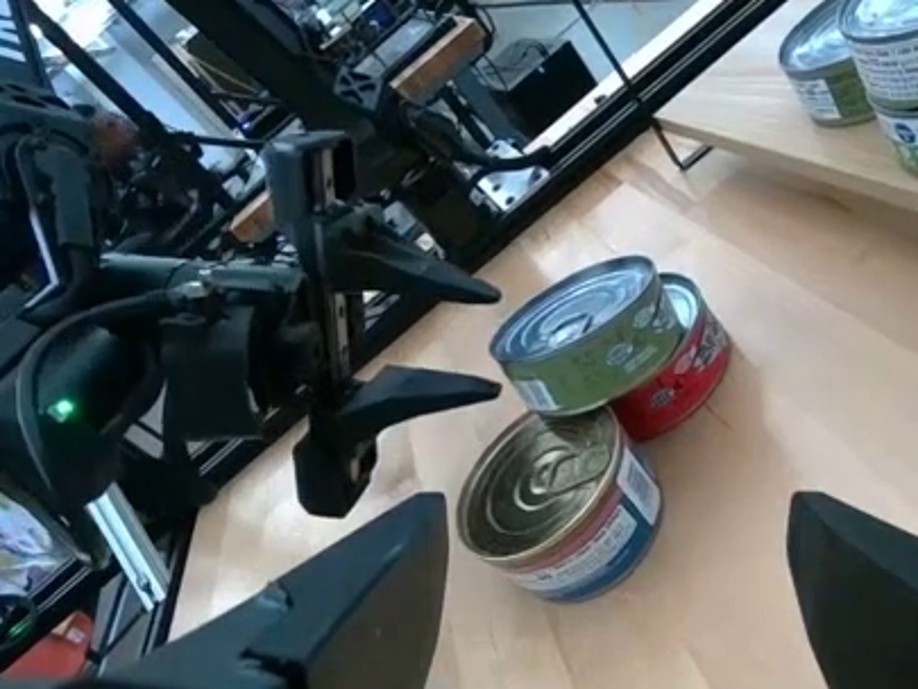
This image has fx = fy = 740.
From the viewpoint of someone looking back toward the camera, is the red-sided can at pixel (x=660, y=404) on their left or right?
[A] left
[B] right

[A] left

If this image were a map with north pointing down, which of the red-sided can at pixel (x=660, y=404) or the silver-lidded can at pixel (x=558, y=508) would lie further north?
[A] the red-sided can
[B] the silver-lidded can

[B] the silver-lidded can

